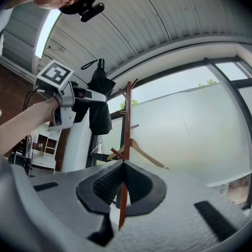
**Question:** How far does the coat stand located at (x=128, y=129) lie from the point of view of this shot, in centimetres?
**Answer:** 37.7 centimetres

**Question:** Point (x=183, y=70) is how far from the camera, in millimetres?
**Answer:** 926 millimetres

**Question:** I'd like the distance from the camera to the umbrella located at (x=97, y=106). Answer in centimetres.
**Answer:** 20.7 centimetres

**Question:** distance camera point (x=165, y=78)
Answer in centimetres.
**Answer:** 113.2 centimetres

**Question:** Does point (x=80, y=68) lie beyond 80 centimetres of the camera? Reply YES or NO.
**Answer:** YES

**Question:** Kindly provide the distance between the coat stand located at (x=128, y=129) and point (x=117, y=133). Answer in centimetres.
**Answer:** 104.5 centimetres

